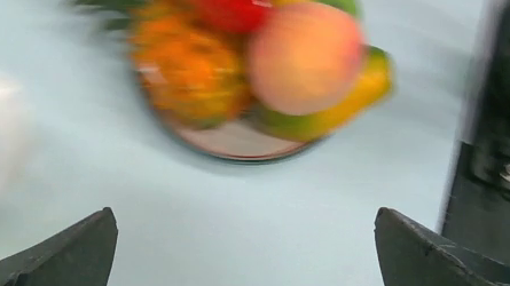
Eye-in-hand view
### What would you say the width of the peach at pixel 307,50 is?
7.2 centimeters

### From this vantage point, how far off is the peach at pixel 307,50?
26.4 centimeters

